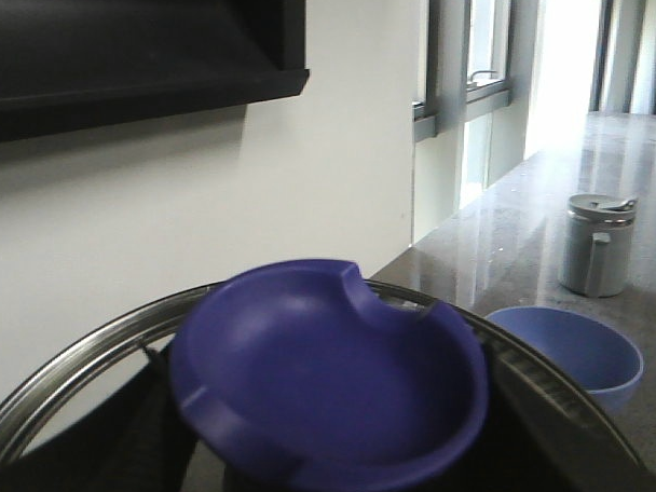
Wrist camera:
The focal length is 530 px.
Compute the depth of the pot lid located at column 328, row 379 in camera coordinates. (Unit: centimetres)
11.2 centimetres

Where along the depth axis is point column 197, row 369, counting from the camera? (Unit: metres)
0.099 metres

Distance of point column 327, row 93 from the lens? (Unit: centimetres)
58.7 centimetres

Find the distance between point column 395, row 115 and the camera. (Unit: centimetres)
73.4 centimetres

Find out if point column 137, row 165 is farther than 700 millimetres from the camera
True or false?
false

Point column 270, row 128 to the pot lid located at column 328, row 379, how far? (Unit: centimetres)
43.6 centimetres

